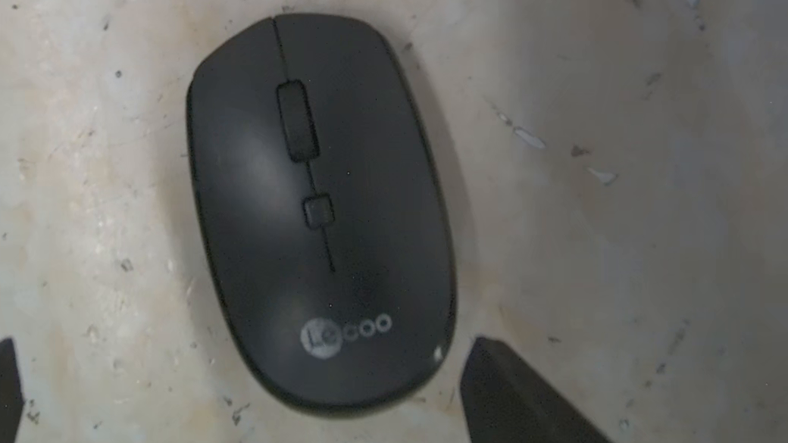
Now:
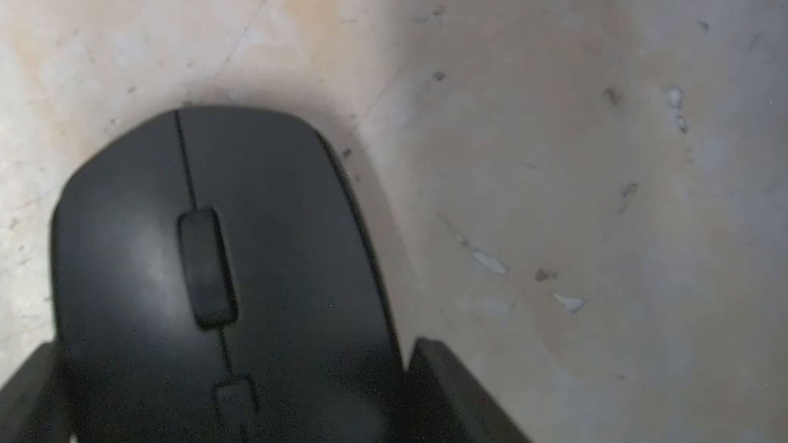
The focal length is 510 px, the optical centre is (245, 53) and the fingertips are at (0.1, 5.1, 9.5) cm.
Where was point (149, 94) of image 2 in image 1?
[257, 1]
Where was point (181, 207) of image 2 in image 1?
[279, 79]
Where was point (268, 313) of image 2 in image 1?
[342, 154]
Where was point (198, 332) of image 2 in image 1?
[291, 164]
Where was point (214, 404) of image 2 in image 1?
[302, 213]
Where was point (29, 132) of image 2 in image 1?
[172, 30]
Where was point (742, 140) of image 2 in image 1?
[759, 37]
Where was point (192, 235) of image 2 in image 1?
[286, 98]
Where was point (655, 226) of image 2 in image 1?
[679, 112]
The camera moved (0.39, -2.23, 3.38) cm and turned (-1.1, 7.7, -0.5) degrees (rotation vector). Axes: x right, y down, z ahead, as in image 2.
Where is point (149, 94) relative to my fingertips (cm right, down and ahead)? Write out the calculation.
In image 1: (257, 1)
Lens distortion: small
With the camera's turn undone = (257, 1) rotated by (1.1, -7.7, 0.5) degrees = (189, -9)
Parallax in y = -9 - 94 = -103 px
Pixels from centre = -9 - 53 = -62 px
Depth = (focal length · move down - pixels from centre · move ahead) / parallax = (510 · (-2.23) - (-62) · 3.38) / (-103) = (-1137.3 - (-209.56)) / (-103) = -927.74 / (-103) = 9.0 cm
Right of the camera = (x - centre x) · depth / focal length = (149 - 245) · 9.0 / 510 = -1.7 cm
Down from the camera = (y - centre y) · depth / focal length = (94 - 53) · 9.0 / 510 = 0.7 cm
Offset = (right, down, depth) - fingertips = (-1.7, 0.7, 9.0) - (0.1, 5.1, 9.5) = (-1.8, -4.4, -0.5) cm
Between the fingers? no
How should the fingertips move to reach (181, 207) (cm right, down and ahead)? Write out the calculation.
In image 1: (279, 79)
Lens distortion: small
With the camera's turn undone = (279, 79) rotated by (1.1, -7.7, 0.5) degrees = (210, 69)
Parallax in y = 69 - 207 = -138 px
Pixels from centre = 69 - 53 = 16 px
Depth = (focal length · move down - pixels from centre · move ahead) / parallax = (510 · (-2.23) - 16 · 3.38) / (-138) = (-1137.3 - 54.08) / (-138) = -1191.38 / (-138) = 8.6 cm
Right of the camera ≈ -1.1 cm
Down from the camera ≈ 2.4 cm
Offset = (right, down, depth) - fingertips = (-1.1, 2.4, 8.6) - (0.1, 5.1, 9.5) = (-1.2, -2.7, -0.9) cm
Between the fingers? no
